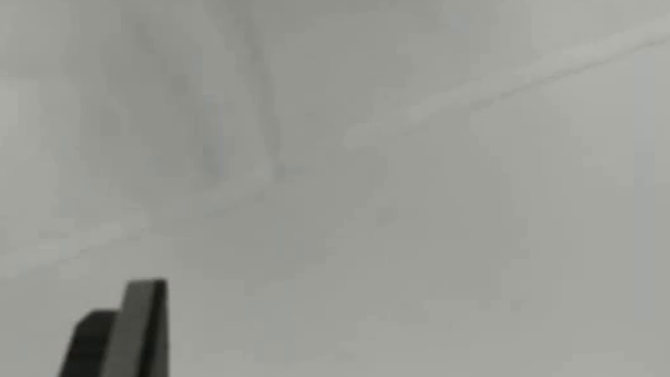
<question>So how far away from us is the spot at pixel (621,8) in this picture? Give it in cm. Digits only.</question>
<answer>38.3</answer>
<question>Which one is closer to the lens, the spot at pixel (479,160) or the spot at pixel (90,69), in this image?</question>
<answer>spot at pixel (90,69)</answer>
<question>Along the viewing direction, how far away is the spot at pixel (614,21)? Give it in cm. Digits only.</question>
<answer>38.5</answer>
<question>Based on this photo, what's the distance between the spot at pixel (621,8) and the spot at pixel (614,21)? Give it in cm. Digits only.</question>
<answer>0.6</answer>
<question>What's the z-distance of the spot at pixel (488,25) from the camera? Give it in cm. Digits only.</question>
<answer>37.3</answer>
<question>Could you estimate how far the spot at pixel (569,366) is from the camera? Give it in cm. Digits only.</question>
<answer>48.5</answer>
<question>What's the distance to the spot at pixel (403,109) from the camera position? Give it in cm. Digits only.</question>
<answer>38.4</answer>
